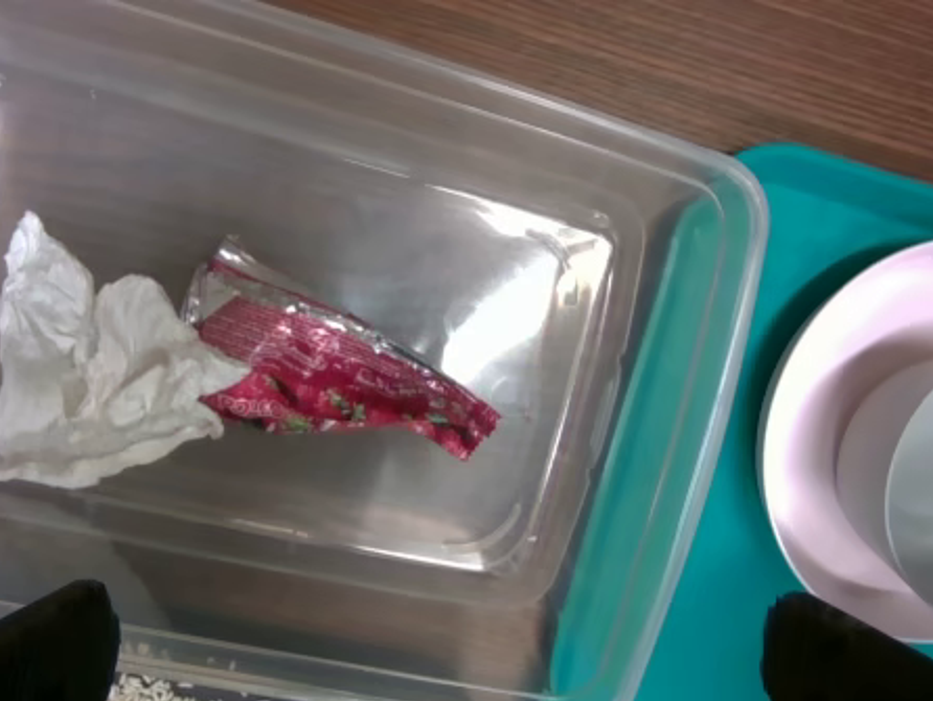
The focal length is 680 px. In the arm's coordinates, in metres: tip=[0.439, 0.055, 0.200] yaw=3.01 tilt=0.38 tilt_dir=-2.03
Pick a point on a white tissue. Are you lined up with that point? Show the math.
White tissue: at (109, 369)
Where the gripper would land: (385, 424)
Offset right in the picture ≈ -0.098 m
Offset up in the picture ≈ 0.022 m
Picture right, in the arm's axes = (cos(yaw), sin(yaw)) = (cos(3.01), sin(3.01)) = (-0.991, 0.131)
Picture up, in the arm's axes = (-sin(yaw), cos(yaw)) = (-0.131, -0.991)
Move = offset right × picture right + offset up × picture up = -0.098 × (-0.991, 0.131) + 0.022 × (-0.131, -0.991) = (0.094, -0.035) m
Goal = tip + move = (0.439, 0.055) + (0.094, -0.035) = (0.533, 0.020) m
Length of the move = √(0.094² + (-0.035)²) = 0.100 m
Lined up (within 0.02 m)? 0.100 ≥ 0.02, so no
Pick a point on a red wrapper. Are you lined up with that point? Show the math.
Red wrapper: at (337, 379)
Where the gripper would land: (385, 424)
Offset right in the picture ≈ -0.018 m
Offset up in the picture ≈ 0.018 m
Picture right, in the arm's axes = (cos(yaw), sin(yaw)) = (cos(3.01), sin(3.01)) = (-0.991, 0.131)
Picture up, in the arm's axes = (-sin(yaw), cos(yaw)) = (-0.131, -0.991)
Move = offset right × picture right + offset up × picture up = -0.018 × (-0.991, 0.131) + 0.018 × (-0.131, -0.991) = (0.015, -0.020) m
Goal = tip + move = (0.439, 0.055) + (0.015, -0.020) = (0.454, 0.035) m
Length of the move = √(0.015² + (-0.020)²) = 0.025 m
Lined up (within 0.02 m)? 0.025 ≥ 0.02, so no
